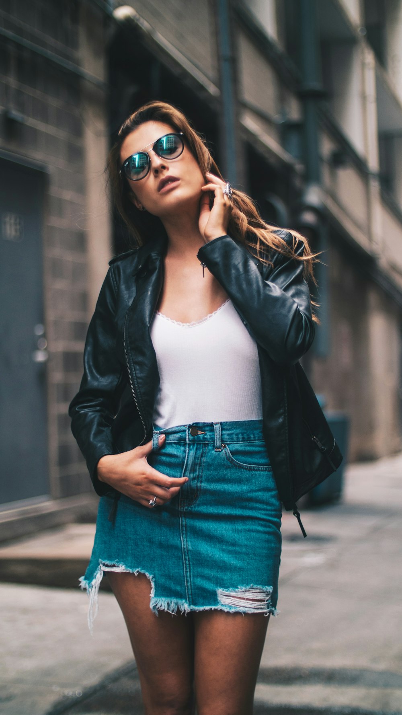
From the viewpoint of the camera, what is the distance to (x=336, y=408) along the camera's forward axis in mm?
13172

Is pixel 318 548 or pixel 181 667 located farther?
pixel 318 548

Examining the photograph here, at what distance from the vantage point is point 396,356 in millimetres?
17359

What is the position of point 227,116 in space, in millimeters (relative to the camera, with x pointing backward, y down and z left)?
(-5668, -1863, -206)

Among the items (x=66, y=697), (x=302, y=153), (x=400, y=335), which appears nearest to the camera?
(x=66, y=697)

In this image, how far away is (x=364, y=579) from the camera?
4961 mm

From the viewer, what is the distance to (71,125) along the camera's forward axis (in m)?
6.65

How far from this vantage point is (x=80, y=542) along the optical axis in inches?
219

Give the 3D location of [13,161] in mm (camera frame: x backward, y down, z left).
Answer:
(-5918, -1576, 1514)

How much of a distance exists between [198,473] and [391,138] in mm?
19640

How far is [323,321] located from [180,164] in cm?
651

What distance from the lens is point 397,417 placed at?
54.7 feet

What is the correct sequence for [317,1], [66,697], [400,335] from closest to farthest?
[66,697], [317,1], [400,335]

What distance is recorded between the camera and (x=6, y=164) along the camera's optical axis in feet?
19.4

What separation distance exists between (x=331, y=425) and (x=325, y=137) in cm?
662

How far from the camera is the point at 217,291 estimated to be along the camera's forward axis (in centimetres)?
191

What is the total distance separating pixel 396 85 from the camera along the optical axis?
60.0ft

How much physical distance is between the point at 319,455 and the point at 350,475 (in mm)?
10192

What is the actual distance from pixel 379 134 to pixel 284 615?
17593mm

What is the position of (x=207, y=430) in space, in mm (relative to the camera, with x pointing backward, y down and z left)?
(-1785, 177, -16)

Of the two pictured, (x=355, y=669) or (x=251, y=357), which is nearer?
(x=251, y=357)

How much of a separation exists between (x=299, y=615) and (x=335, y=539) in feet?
7.46

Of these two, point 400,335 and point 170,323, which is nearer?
point 170,323
